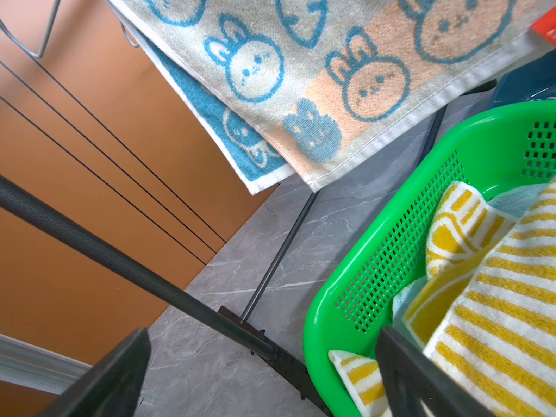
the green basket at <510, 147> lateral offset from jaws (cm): right: 30.5
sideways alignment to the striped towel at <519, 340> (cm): right: 15.7
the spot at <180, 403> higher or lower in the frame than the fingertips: lower
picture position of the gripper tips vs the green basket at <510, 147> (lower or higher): lower
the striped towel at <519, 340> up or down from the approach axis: down
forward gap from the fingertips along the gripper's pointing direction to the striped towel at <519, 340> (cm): 3.3
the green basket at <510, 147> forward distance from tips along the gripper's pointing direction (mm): 231
